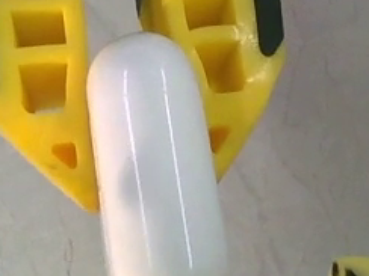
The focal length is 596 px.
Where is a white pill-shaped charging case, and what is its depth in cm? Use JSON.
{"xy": [157, 186], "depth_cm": 10.3}
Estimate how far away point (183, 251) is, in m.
0.100
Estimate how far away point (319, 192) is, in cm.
34.6
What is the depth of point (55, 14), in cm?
12.4
